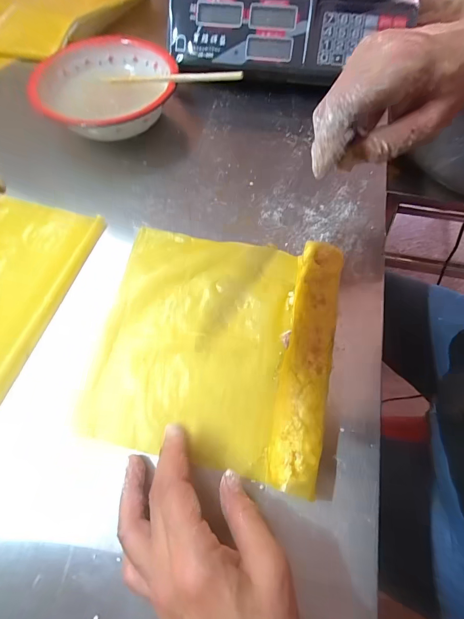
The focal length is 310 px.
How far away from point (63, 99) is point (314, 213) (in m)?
0.333

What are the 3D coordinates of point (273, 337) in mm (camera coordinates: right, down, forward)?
(38, 26, 280)

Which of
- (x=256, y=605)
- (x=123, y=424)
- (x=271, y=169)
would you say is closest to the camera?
(x=256, y=605)

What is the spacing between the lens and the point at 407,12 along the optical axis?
15.43 inches

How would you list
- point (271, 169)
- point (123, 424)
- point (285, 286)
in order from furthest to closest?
point (271, 169)
point (285, 286)
point (123, 424)

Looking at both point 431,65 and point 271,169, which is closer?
point 431,65

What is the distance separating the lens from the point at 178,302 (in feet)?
0.974

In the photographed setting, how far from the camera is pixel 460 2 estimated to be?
52.6cm

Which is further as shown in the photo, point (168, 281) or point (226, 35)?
point (226, 35)

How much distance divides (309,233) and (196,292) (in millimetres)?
138

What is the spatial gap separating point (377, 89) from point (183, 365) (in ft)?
0.777

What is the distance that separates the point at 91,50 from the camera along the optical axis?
1.307 ft

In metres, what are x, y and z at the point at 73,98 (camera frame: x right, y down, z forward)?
(-0.195, -0.261, 0.380)

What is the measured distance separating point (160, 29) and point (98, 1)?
11.7 centimetres

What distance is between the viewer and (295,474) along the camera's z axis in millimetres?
211

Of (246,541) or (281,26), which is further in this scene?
(281,26)

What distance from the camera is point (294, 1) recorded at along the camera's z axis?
1.280ft

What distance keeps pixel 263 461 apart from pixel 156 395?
101mm

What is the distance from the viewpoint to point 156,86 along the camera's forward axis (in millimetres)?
374

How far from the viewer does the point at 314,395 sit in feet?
0.765

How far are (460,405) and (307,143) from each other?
34.5 cm

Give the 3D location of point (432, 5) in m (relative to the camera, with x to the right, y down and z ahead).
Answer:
(0.364, -0.553, 0.561)

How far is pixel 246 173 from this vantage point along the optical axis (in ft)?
1.208
